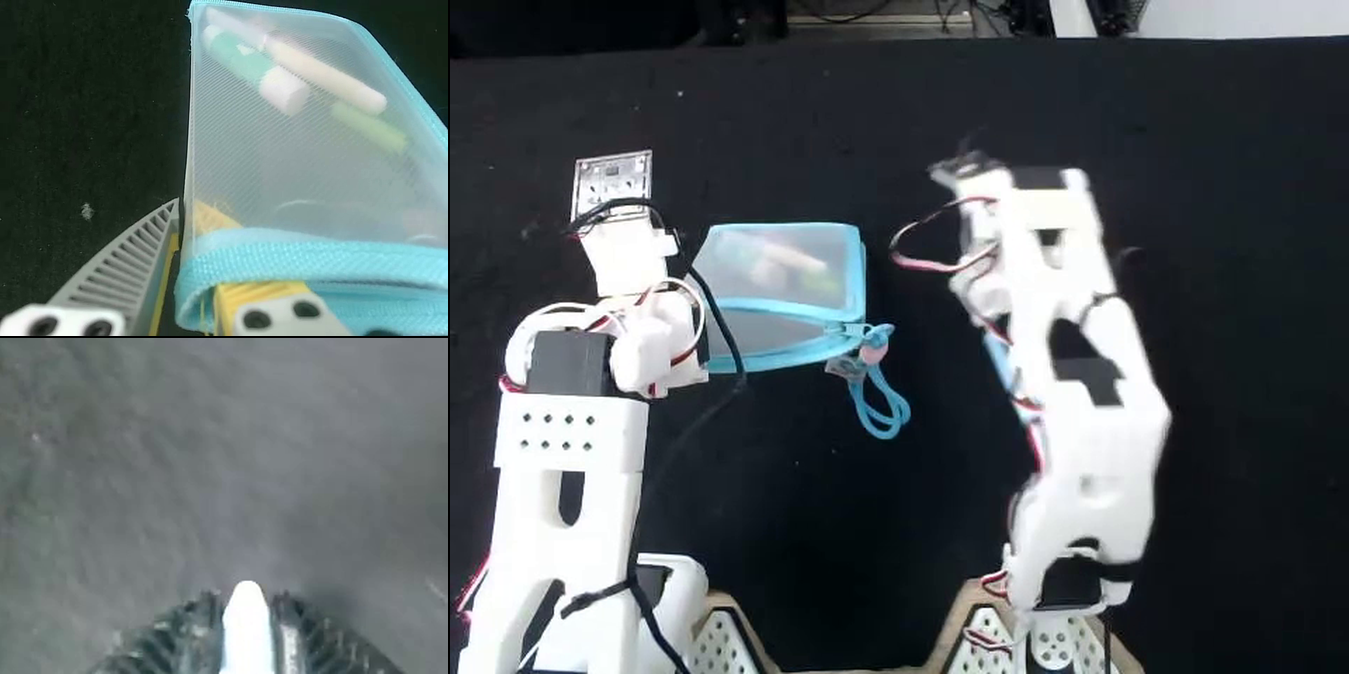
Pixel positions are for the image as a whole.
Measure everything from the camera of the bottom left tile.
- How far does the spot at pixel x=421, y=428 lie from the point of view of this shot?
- Around 0.118 m
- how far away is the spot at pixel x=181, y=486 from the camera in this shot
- Around 0.133 m
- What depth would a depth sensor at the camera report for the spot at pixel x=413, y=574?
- Around 0.135 m
